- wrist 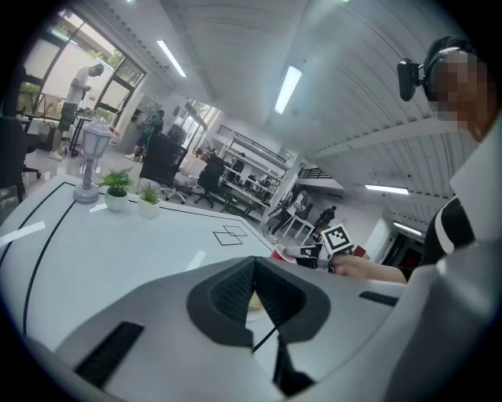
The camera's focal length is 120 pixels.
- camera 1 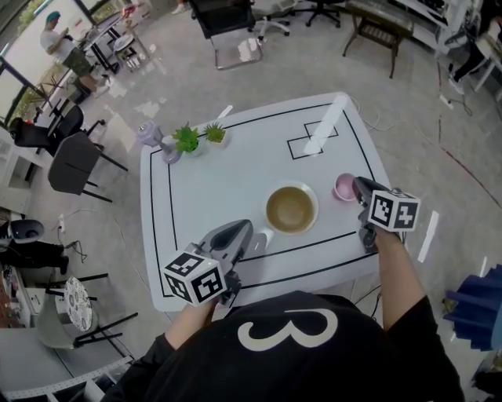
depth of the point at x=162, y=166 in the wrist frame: 129 cm
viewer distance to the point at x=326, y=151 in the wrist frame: 294 cm
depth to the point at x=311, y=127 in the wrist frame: 244 cm
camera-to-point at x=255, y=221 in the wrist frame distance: 357 cm
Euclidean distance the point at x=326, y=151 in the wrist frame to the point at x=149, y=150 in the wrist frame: 389 cm
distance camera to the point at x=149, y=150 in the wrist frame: 111 cm
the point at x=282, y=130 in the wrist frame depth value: 324 cm
